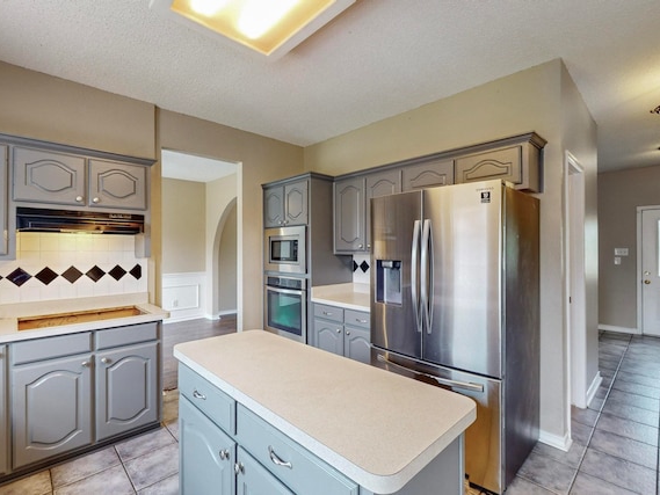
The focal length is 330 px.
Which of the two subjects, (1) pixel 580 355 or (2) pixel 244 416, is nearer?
(2) pixel 244 416

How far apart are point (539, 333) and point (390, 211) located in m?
1.37

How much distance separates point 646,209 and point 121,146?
710cm

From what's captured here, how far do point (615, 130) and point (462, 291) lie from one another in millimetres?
3296

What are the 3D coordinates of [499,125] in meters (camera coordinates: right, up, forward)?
(1.31, 0.95, 2.59)

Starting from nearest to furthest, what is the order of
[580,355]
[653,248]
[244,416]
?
[244,416]
[580,355]
[653,248]

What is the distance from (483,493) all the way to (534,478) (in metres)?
0.38

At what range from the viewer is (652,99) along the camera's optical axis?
293cm

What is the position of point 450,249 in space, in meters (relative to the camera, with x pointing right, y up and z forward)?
(0.73, -0.01, 2.02)

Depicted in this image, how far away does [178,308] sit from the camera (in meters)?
6.17

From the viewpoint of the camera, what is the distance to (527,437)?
2.18m

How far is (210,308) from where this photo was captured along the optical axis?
6.40 meters

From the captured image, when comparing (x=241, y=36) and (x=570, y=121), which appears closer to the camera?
(x=241, y=36)

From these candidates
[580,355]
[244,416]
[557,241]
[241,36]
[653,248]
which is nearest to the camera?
[244,416]

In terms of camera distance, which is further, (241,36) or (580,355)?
(580,355)

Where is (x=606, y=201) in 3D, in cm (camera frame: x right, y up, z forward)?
(462, 78, 560)

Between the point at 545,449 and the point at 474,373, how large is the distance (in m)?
0.99

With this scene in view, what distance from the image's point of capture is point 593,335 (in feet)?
10.7

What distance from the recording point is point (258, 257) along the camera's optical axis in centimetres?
384

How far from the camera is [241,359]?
145cm

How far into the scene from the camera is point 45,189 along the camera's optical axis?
2198 mm

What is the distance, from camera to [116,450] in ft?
7.45

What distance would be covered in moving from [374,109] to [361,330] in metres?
2.08
